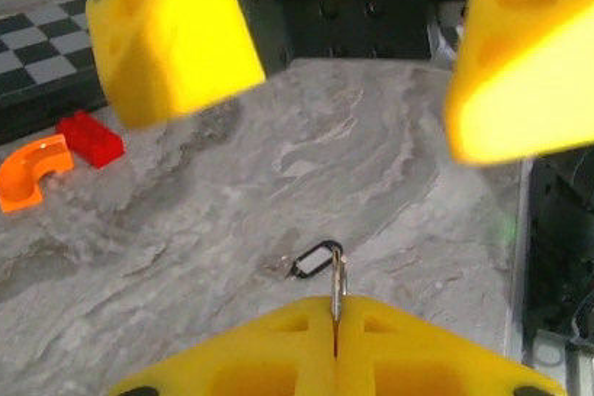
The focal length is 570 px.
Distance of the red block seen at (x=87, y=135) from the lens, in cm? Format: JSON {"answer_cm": 52.7}
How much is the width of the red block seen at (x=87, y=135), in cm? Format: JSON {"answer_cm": 3.4}
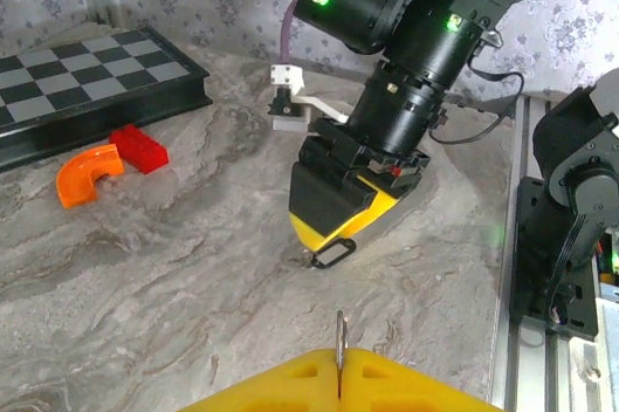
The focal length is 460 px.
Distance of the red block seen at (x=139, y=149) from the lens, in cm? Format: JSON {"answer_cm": 48.7}
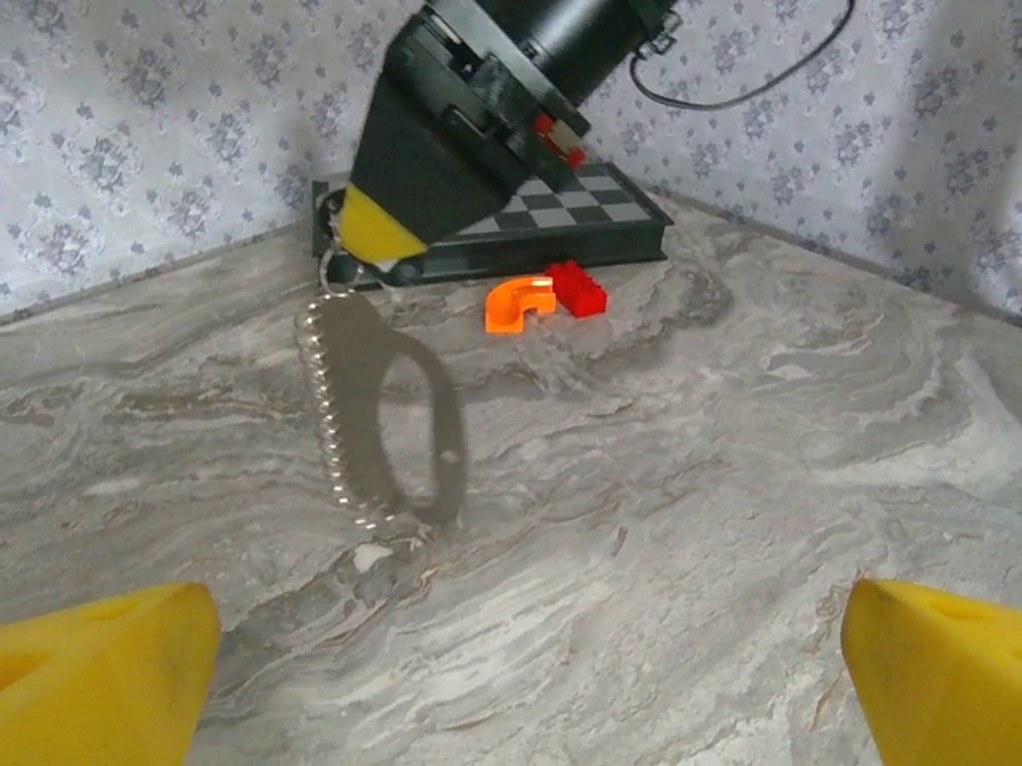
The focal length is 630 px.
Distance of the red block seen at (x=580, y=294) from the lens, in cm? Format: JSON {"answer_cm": 56.4}
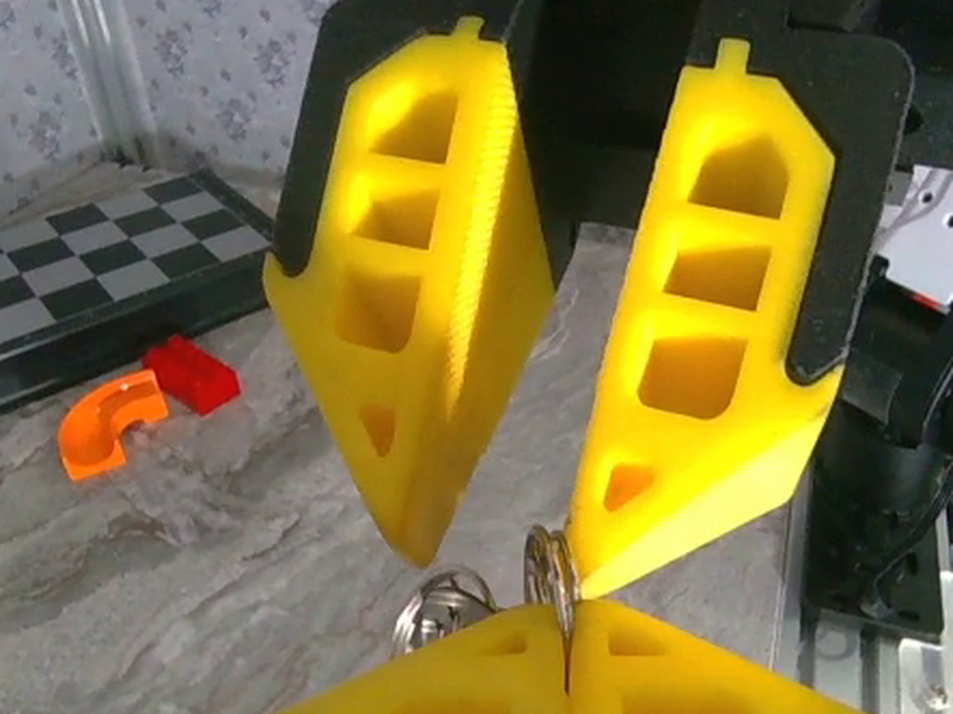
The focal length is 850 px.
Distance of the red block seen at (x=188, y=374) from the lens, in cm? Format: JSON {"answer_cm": 55.5}
